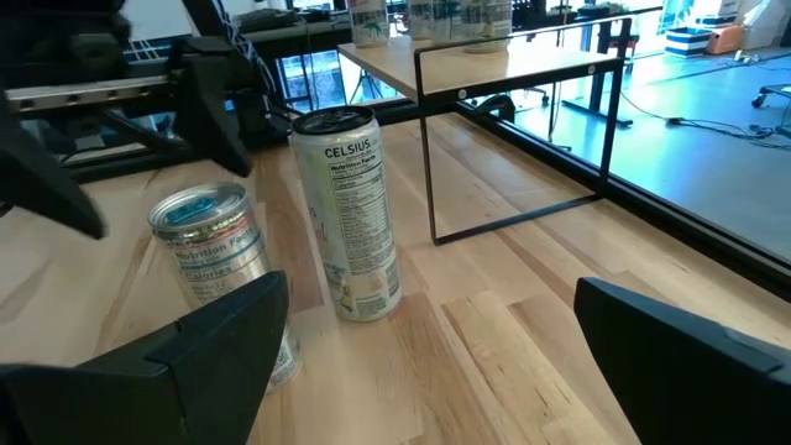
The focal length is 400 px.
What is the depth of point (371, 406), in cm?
25.3
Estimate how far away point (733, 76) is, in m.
3.68
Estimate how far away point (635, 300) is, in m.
0.09
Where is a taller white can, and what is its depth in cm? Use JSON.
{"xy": [347, 210], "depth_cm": 26.1}
